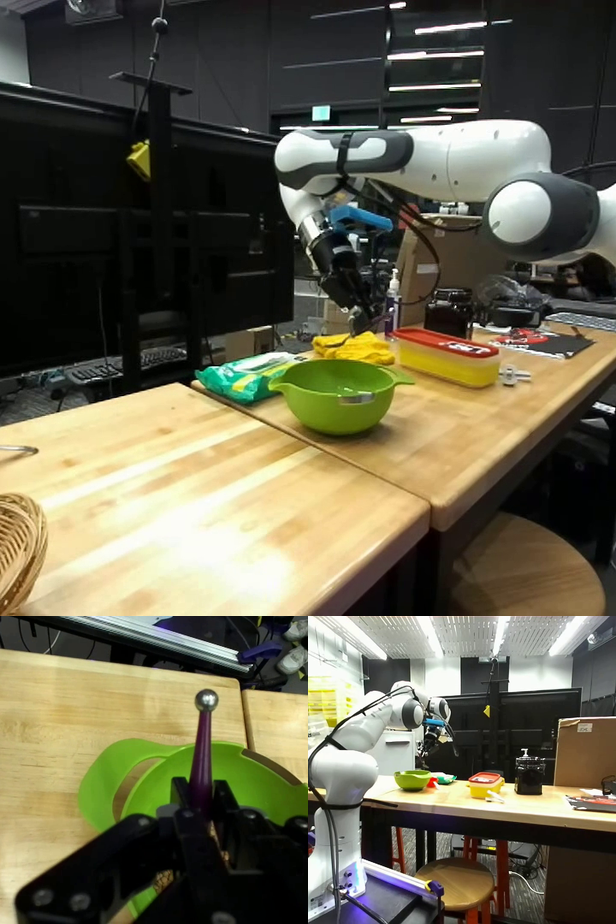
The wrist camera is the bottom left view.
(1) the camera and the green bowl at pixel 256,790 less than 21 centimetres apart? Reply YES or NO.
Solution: NO
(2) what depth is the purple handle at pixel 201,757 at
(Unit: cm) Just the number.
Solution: 16.4
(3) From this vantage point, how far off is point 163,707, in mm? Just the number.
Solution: 384
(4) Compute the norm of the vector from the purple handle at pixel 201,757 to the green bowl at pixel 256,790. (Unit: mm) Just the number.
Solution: 167
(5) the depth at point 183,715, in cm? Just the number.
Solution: 38.6
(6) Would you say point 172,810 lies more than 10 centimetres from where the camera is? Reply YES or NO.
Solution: YES
